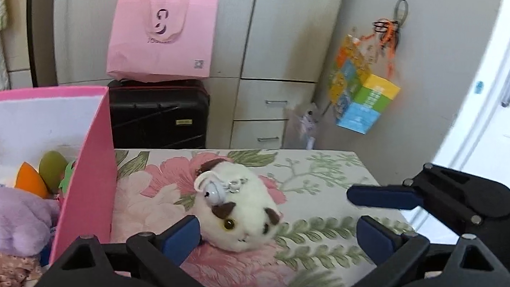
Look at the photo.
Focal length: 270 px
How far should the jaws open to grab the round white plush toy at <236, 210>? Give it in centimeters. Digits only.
7.5
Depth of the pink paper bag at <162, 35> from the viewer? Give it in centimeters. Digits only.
67.3
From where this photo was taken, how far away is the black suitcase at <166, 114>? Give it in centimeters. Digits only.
71.9
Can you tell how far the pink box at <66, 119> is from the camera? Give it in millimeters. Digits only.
217
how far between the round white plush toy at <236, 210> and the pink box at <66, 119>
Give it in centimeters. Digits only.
20.5
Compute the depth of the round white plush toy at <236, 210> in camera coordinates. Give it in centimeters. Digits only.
21.3
